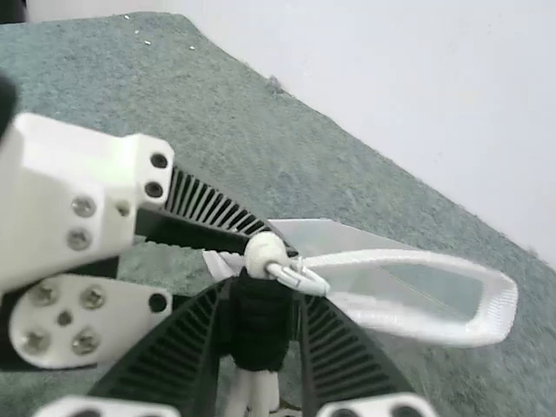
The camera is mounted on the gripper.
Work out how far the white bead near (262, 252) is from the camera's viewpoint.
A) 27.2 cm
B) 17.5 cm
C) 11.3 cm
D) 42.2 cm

C

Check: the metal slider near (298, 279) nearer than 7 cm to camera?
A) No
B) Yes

A

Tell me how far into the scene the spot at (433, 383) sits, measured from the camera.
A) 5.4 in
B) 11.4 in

B

